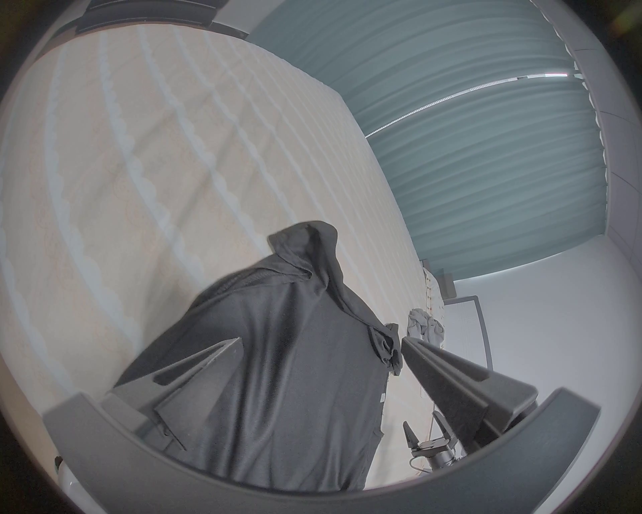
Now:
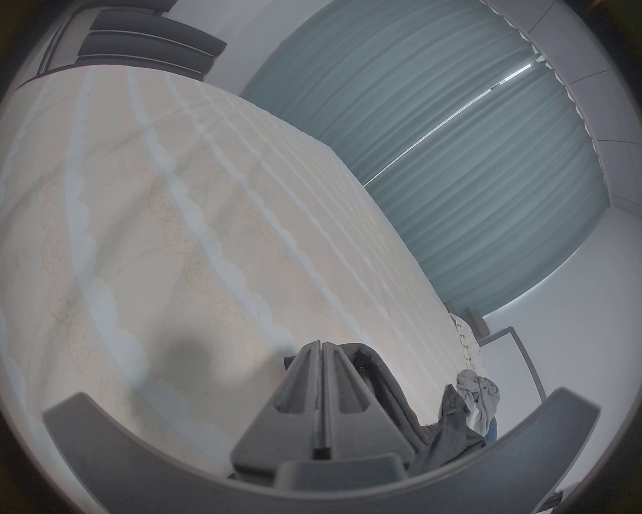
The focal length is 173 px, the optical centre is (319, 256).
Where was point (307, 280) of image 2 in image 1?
[305, 192]
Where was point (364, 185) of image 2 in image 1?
[368, 135]
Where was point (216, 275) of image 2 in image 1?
[264, 179]
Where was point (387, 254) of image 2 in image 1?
[368, 196]
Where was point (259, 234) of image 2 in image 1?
[282, 163]
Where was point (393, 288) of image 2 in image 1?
[365, 219]
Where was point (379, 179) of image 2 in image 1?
[384, 132]
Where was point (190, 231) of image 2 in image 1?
[252, 157]
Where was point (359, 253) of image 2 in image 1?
[342, 187]
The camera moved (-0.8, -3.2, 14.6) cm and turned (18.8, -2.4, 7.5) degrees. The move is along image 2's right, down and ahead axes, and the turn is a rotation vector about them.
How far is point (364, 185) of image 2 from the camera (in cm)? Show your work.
In image 1: (368, 135)
Lens distortion: too large to triangulate
Estimated depth ~ 128.5 cm
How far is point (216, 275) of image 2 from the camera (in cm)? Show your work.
In image 1: (264, 179)
Lens distortion: too large to triangulate
Estimated depth ~ 10.1 cm
